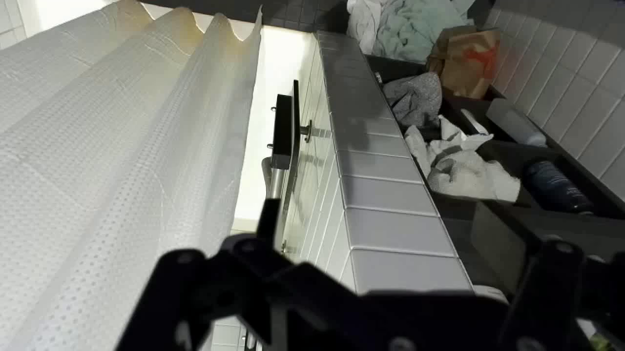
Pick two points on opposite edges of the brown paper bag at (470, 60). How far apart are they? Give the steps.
True span ~ 20.3 cm
Edge pixels: (431, 54), (494, 65)
Span in pixels = sqrt((494 - 431)**2 + (65 - 54)**2) = 64 px
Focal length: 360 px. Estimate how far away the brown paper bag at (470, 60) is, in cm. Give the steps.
Depth = focal length * true span / span in pixels = 360 * 20.3 / 64 = 114.2 cm
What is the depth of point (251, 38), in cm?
108.7
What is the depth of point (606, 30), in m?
0.785
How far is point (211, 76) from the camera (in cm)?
87.9
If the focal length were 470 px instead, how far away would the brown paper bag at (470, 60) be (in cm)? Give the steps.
Depth = focal length * true span / span in pixels = 470 * 20.3 / 64 = 149.1 cm
